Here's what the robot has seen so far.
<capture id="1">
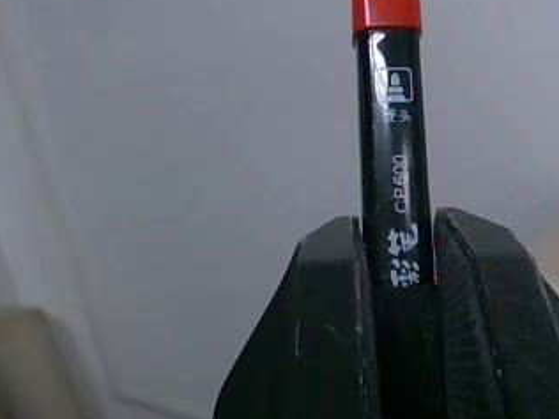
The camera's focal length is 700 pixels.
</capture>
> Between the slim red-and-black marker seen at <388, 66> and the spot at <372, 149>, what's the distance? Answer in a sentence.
From the slim red-and-black marker seen at <388, 66> to the spot at <372, 149> it is 1.3 cm.
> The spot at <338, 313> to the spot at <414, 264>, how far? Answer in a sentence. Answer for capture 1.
The distance separating the spot at <338, 313> and the spot at <414, 264> is roughly 2.2 cm.
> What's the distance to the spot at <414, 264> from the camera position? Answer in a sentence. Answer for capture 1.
Relative to the camera, the spot at <414, 264> sits at a depth of 9.0 cm.
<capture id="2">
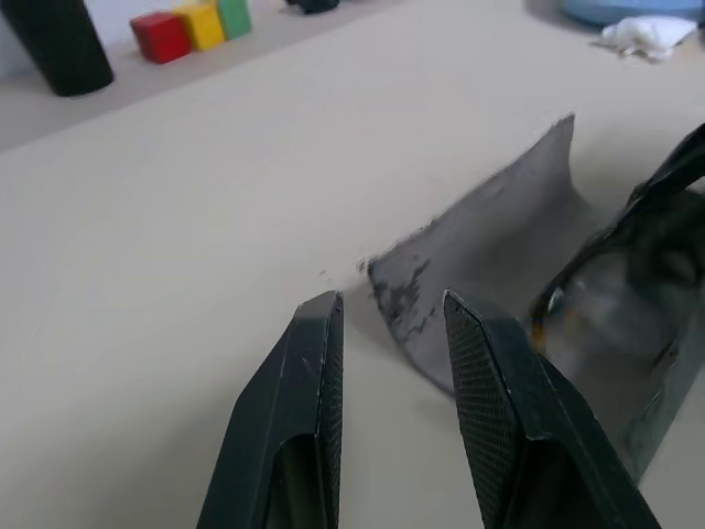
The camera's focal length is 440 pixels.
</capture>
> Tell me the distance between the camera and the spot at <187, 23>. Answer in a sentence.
The estimated depth of the spot at <187, 23> from the camera is 46.2 cm.
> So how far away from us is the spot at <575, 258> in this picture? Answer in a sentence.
The spot at <575, 258> is at a depth of 19.8 cm.
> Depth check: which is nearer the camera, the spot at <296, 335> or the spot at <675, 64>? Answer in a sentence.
Of the spot at <296, 335> and the spot at <675, 64>, the lower depth value goes to the spot at <296, 335>.
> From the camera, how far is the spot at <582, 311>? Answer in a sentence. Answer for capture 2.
The photo places the spot at <582, 311> at a depth of 18.0 cm.
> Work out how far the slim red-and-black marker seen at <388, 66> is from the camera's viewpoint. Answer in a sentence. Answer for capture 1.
From where the picture was taken, the slim red-and-black marker seen at <388, 66> is about 10.1 cm away.
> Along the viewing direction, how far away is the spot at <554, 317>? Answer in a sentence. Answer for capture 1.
The z-distance from the camera to the spot at <554, 317> is 6.9 cm.
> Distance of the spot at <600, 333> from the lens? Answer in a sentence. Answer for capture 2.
The depth of the spot at <600, 333> is 17.3 cm.
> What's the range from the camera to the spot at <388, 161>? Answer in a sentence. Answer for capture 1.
Along the camera's viewing axis, the spot at <388, 161> is 9.7 cm out.
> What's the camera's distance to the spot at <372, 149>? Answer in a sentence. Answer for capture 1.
Measured from the camera, the spot at <372, 149> is 9.9 cm away.
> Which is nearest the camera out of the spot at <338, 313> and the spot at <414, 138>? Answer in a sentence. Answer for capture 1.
From the camera's viewpoint, the closer of the spot at <338, 313> and the spot at <414, 138> is the spot at <338, 313>.
